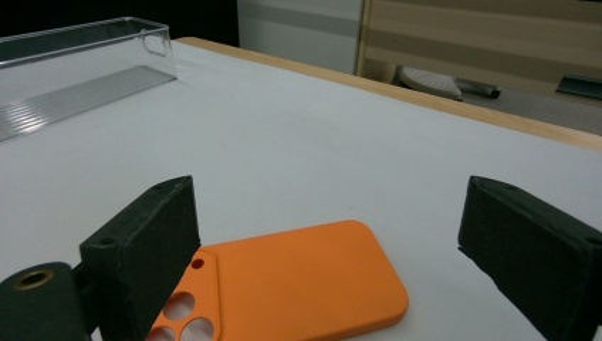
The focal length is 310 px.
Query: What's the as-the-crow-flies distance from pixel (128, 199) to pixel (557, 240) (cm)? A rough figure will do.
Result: 27
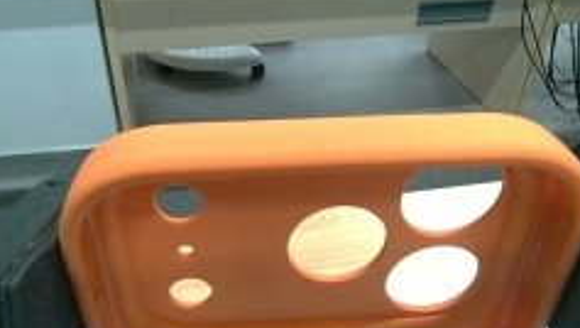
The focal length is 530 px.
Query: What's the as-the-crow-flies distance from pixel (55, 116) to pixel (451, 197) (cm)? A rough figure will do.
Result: 117
